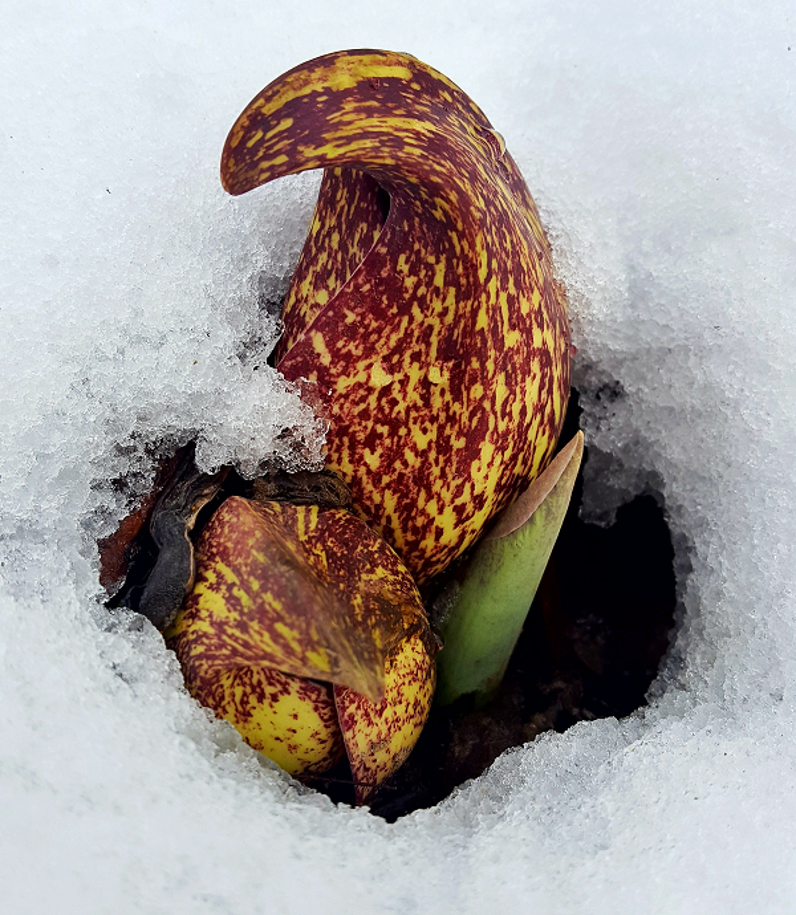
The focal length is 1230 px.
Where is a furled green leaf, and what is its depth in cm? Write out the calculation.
Pixel: (503, 584)
Opposite edges: (445, 703), (580, 432)
Size in pixels = √((580 − 445)² + (703 − 432)²) = 303 px
Physical size ≈ 6.5 cm
Distance = focal length × physical size ÷ size in pixels = 1230 × 6.5 ÷ 303 = 26.4 cm
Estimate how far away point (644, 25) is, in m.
0.32
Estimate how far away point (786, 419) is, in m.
0.27
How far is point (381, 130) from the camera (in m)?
0.22
